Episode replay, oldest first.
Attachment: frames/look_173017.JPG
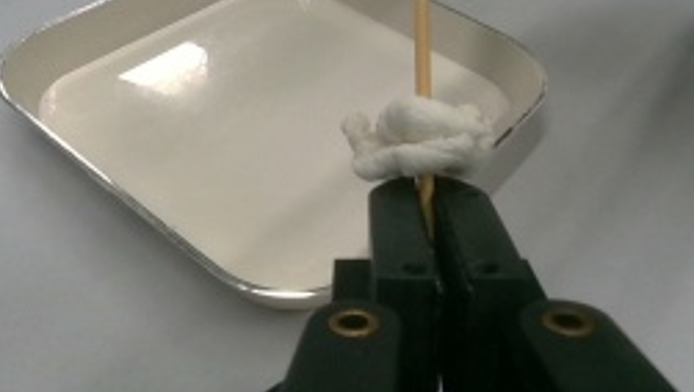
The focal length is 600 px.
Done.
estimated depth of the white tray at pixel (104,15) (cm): 22.5
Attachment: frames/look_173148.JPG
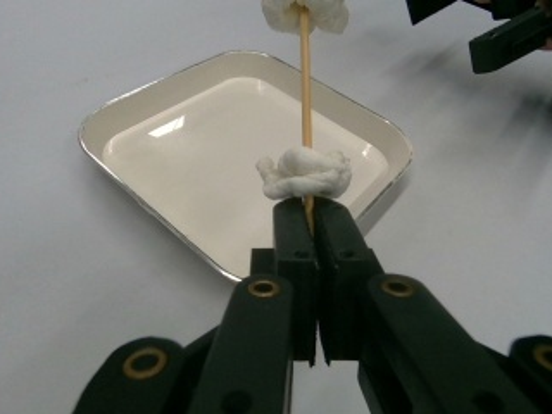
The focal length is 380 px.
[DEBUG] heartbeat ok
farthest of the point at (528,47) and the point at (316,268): point at (528,47)
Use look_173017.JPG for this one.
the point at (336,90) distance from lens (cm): 22.9
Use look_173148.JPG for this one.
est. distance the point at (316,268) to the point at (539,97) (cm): 34.8
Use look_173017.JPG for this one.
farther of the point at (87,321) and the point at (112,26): point at (112,26)
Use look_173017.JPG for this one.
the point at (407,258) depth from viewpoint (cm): 8.1
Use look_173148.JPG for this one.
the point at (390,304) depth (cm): 6.4
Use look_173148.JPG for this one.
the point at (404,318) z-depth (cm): 6.0
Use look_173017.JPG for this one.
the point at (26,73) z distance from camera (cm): 20.6
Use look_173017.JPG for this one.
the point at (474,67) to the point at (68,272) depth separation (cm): 7.4
